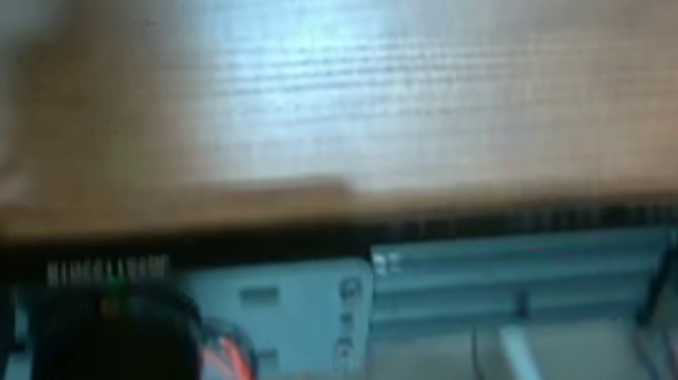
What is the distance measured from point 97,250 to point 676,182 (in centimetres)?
24.1

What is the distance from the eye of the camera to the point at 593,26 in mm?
291

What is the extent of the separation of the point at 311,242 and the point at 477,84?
0.09 meters

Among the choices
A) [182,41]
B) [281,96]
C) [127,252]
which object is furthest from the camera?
[127,252]

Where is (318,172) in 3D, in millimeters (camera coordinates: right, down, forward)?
(-8, -7, 319)

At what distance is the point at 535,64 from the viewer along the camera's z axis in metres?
0.30

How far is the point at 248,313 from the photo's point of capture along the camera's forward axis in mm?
331

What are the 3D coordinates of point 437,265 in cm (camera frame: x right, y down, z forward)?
(3.9, 3.0, 34.2)

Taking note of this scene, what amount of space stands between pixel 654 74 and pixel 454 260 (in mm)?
106

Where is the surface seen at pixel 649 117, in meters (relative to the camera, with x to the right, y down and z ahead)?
(0.121, -0.029, 0.327)

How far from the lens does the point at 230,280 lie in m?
0.32

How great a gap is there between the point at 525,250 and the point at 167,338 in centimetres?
14.8

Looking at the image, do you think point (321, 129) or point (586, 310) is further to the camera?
point (586, 310)

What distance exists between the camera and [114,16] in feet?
0.85

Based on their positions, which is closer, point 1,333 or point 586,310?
point 1,333

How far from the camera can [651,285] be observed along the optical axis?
0.36 m

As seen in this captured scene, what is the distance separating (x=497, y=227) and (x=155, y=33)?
0.535 ft

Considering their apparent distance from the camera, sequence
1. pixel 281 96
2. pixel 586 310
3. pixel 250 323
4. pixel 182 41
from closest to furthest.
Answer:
pixel 182 41, pixel 281 96, pixel 250 323, pixel 586 310

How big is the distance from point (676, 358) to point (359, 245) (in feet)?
0.53

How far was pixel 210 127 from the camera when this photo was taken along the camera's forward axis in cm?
29.6

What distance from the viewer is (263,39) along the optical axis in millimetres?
273

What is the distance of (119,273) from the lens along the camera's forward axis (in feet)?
0.99

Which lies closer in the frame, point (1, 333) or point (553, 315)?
point (1, 333)
